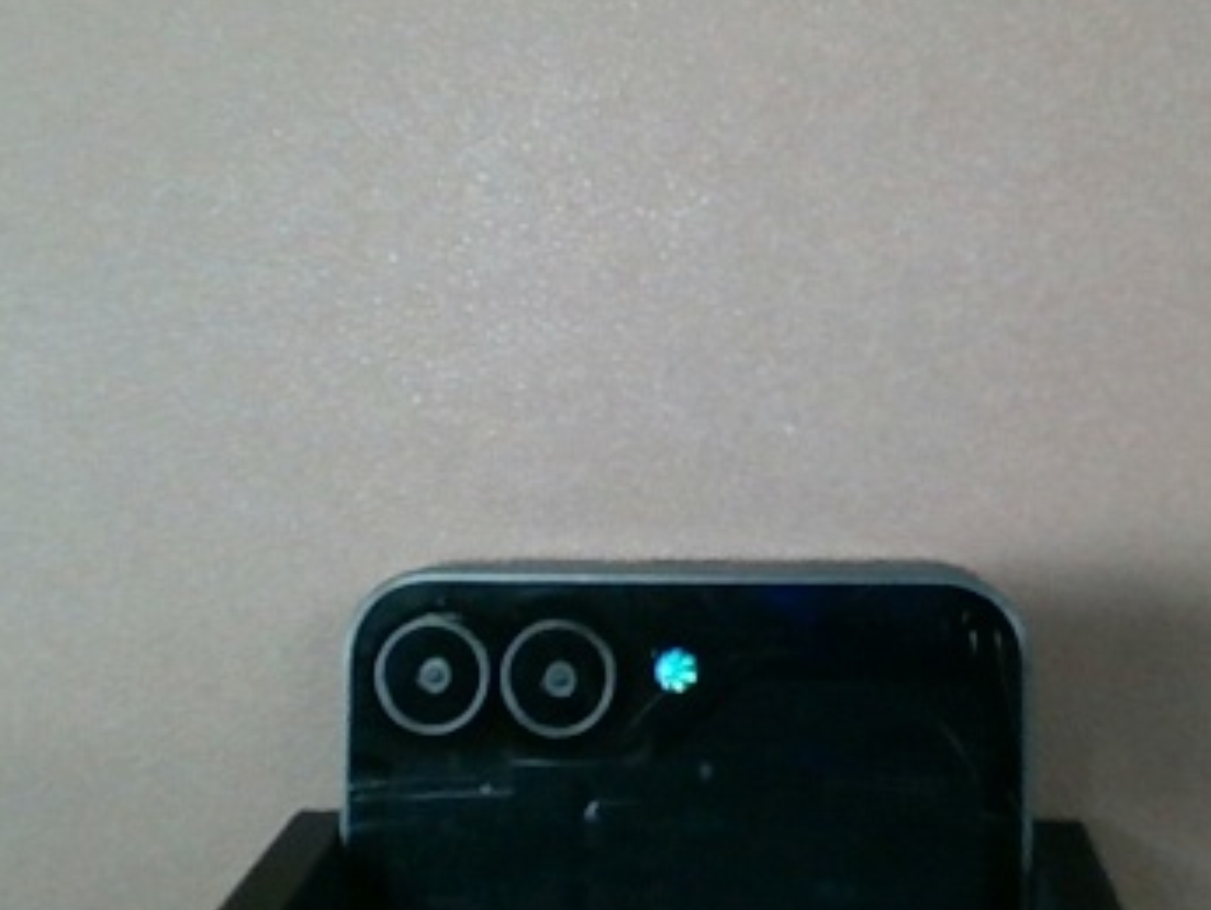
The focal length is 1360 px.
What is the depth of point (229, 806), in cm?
16.1
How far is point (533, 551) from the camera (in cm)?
15.9
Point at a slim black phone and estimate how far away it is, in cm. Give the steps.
Location: (691, 820)
Endpoints: (351, 890), (1023, 890)
Size in the image = 1023 - 351 = 672 px
Actual size ~ 7.0 cm
Distance from the camera = focal length * actual size / size in the image = 1360 * 7.0 / 672 = 14.2 cm
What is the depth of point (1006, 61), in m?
0.156
